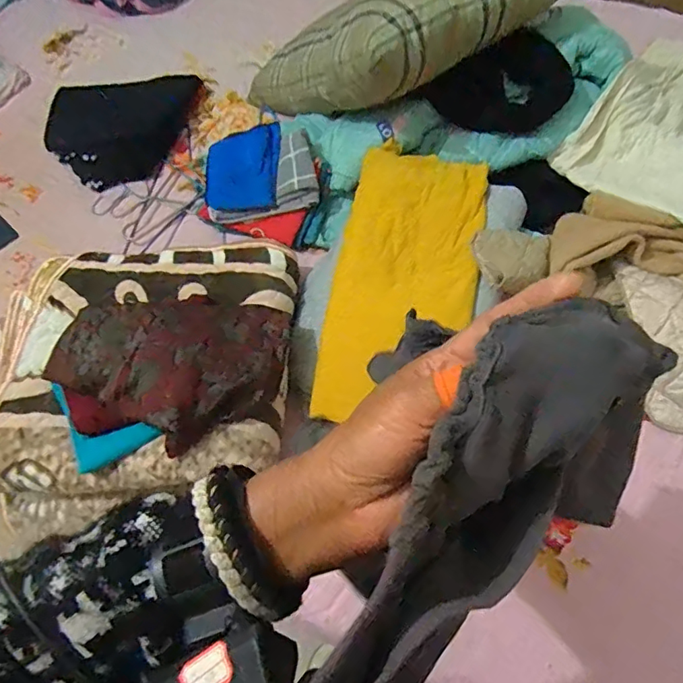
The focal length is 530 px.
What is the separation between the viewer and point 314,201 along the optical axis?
112.5 centimetres

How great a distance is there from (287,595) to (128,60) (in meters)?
1.573

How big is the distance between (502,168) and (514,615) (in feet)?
2.740

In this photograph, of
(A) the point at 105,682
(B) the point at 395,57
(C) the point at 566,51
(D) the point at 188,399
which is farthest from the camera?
(C) the point at 566,51

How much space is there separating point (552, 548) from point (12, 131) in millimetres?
1567

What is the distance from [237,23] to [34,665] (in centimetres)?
172.0

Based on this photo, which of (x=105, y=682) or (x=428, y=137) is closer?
(x=105, y=682)

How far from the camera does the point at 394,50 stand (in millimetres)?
878

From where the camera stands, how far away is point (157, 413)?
31.00 inches

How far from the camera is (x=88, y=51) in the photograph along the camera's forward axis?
1.388 m

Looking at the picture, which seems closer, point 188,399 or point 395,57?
point 188,399

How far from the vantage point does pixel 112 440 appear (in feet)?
2.696

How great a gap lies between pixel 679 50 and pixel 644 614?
133.5 centimetres

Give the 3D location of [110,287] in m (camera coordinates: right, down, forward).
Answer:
(-0.433, -0.100, 0.981)

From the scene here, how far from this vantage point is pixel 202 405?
2.624ft

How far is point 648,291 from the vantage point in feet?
3.158

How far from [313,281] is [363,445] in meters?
0.806

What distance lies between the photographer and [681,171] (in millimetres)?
1017

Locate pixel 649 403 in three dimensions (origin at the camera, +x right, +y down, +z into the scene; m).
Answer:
(0.564, 0.114, 0.965)

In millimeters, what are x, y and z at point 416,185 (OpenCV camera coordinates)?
(151, -314, 1057)

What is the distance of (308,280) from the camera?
103.6 centimetres

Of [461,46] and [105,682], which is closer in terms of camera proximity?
[105,682]

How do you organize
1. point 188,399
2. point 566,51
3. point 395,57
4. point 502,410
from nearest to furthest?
point 502,410 → point 188,399 → point 395,57 → point 566,51
